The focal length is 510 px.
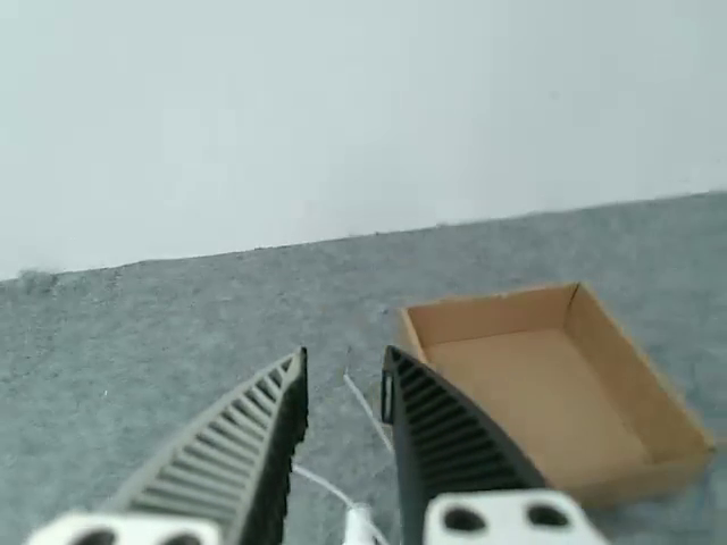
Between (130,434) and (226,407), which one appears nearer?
(226,407)

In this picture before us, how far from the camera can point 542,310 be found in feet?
1.39

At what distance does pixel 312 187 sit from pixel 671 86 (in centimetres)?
38.0

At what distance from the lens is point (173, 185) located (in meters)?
0.48

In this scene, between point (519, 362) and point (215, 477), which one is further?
point (519, 362)

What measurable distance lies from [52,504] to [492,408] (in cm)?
29.8

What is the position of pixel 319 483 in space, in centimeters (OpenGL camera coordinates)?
(-2.6, -12.5, -31.6)

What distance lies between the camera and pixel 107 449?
0.35m

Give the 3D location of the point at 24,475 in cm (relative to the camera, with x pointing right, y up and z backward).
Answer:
(-22.2, -12.8, -33.6)

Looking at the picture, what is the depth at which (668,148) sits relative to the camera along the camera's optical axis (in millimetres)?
579

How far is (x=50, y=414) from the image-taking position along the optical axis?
14.55 inches

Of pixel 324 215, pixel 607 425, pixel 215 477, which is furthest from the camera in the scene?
pixel 324 215

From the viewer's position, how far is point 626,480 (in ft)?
0.95

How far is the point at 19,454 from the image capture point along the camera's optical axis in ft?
1.14

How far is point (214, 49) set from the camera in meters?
0.41

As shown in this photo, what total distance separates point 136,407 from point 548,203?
0.47 metres

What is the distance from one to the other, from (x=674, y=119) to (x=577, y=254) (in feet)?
0.64

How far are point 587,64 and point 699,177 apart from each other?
0.23 metres

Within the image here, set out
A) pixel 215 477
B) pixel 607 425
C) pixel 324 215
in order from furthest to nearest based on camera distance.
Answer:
pixel 324 215, pixel 607 425, pixel 215 477

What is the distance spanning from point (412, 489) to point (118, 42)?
431 millimetres

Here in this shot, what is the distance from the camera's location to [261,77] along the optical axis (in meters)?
0.43

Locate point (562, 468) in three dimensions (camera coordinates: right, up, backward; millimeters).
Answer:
(130, -123, -335)

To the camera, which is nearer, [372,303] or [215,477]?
[215,477]
